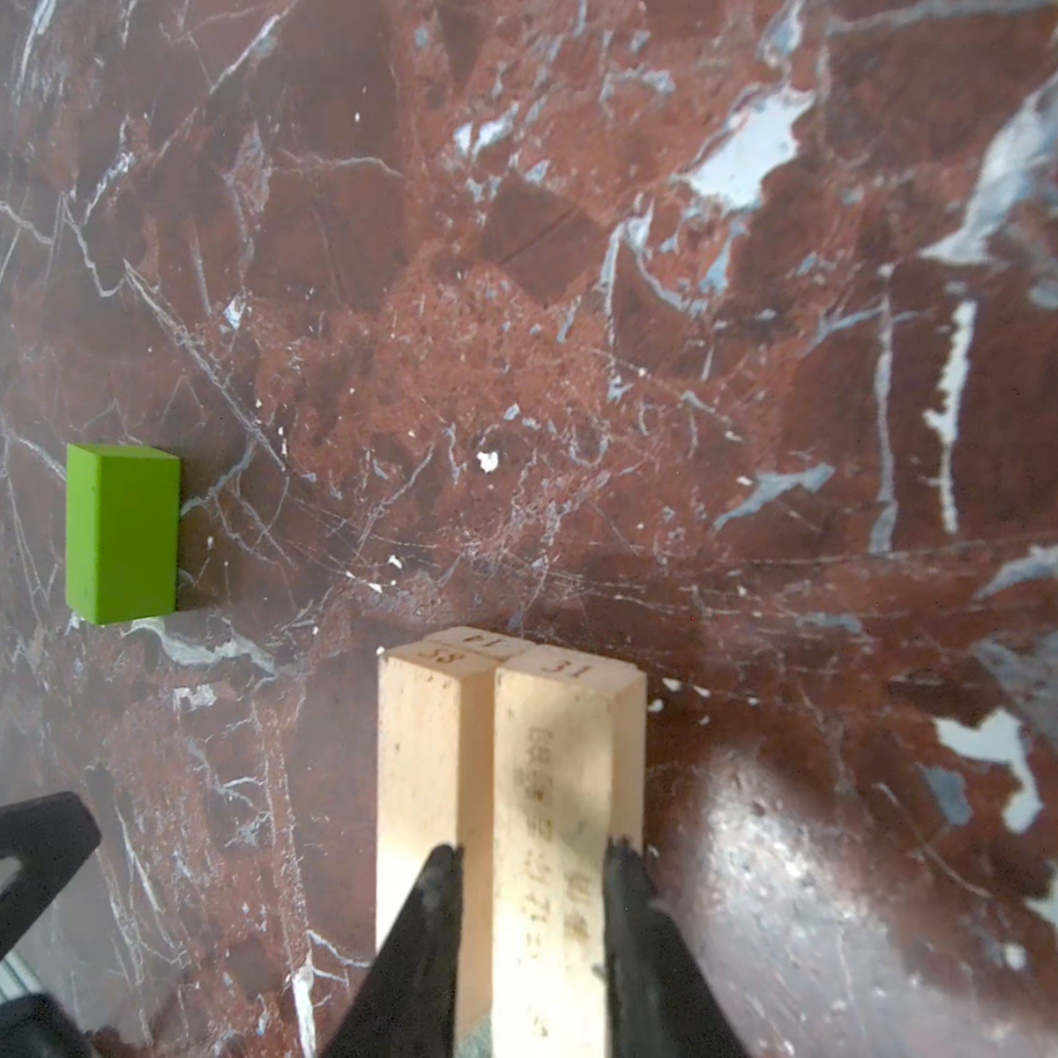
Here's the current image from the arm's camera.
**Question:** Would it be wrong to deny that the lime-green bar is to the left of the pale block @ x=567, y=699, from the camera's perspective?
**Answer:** Yes.

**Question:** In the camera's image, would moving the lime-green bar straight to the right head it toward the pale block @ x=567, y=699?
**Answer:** Yes.

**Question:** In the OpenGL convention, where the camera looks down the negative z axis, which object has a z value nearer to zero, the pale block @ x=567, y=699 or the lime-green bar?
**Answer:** The pale block.

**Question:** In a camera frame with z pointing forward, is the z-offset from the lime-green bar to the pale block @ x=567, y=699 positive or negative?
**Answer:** Negative.

